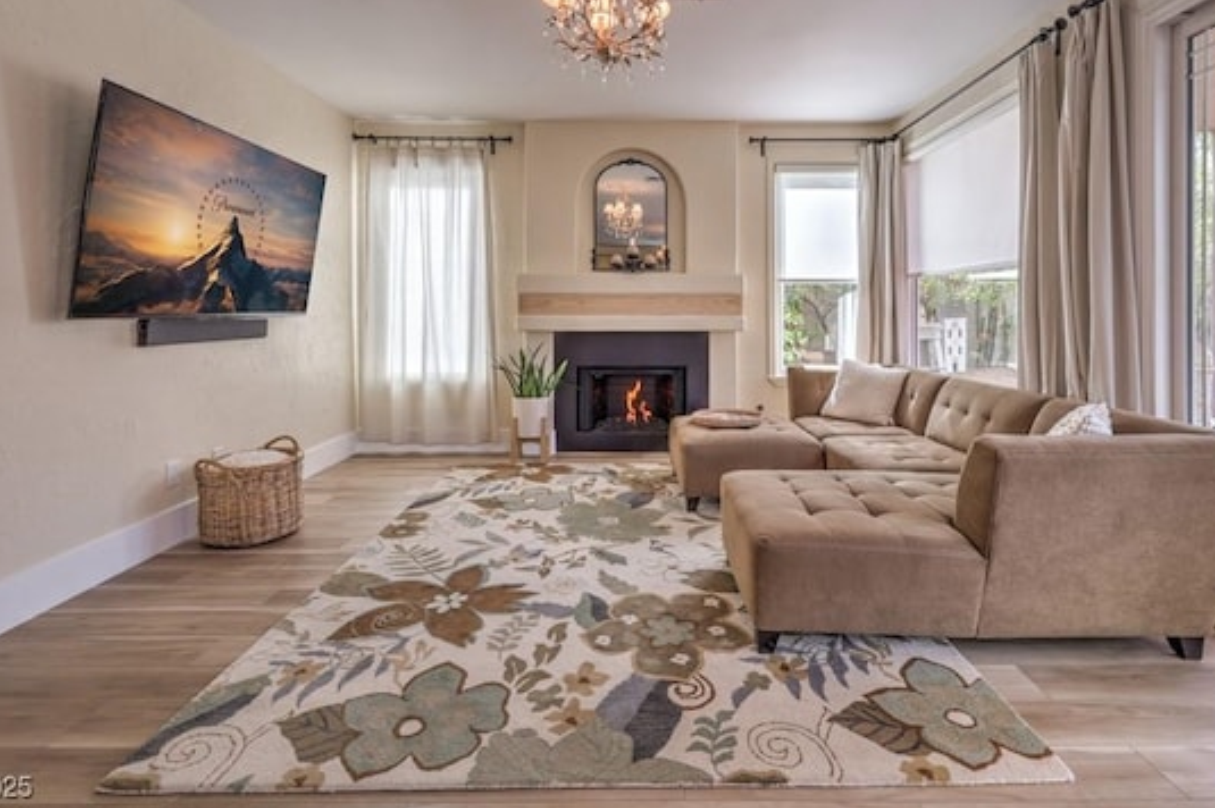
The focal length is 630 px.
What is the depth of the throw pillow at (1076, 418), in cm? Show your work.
Endpoints: (1045, 433), (1113, 432)
Real size ≈ 25.1 cm
Size in pixels = sqrt((1113 - 1045)^2 + (433 - 432)^2) = 68 px
Distance from the camera = focal length * real size / size in pixels = 630 * 25.1 / 68 = 232.5 cm
